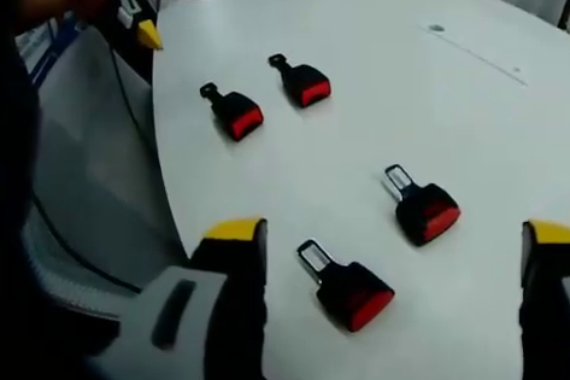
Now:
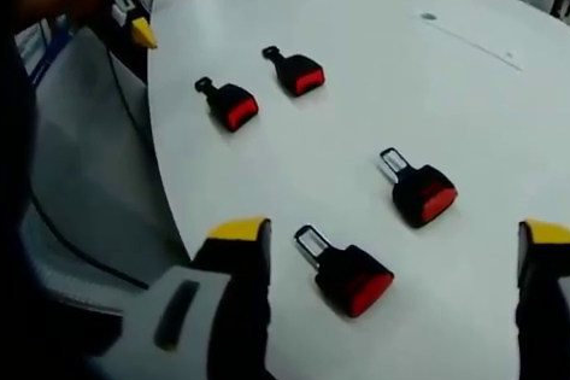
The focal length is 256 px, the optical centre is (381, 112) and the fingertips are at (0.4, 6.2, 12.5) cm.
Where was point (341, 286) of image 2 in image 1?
[342, 302]
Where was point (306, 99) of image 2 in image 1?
[312, 110]
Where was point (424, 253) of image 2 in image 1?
[426, 271]
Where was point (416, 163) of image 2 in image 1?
[420, 181]
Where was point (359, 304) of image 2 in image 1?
[360, 319]
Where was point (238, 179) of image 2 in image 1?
[241, 188]
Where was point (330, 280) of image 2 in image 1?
[332, 295]
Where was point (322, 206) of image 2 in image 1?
[325, 219]
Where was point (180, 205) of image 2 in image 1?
[182, 211]
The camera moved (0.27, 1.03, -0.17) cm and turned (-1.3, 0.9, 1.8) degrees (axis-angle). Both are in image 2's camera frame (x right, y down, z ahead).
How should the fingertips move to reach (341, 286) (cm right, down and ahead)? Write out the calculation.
In image 1: (342, 302)
Lens distortion: too large to triangulate
Estimated depth ≈ 15.5 cm
Right of the camera ≈ -2.9 cm
Down from the camera ≈ 12.9 cm
Offset = (right, down, depth) - fingertips = (-2.9, 12.9, 15.5) - (0.4, 6.2, 12.5) = (-3.3, 6.7, 3.0) cm
Is that point where the fingertips would close? no
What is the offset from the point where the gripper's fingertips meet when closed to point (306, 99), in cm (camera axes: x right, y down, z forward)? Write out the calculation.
In image 1: (312, 110)
Lens distortion: small
Without the rotation = (312, 110) rotated by (1.3, -0.9, -1.8) degrees = (308, 106)
Shift in y = 106 - 99 = 7 px, too small to triangulate
Estimated depth ≈ 33.2 cm
Right of the camera ≈ -10.0 cm
Down from the camera ≈ -1.7 cm
Offset = (right, down, depth) - fingertips = (-10.0, -1.7, 33.2) - (0.4, 6.2, 12.5) = (-10.4, -7.9, 20.7) cm
Is that point where the fingertips would close? no
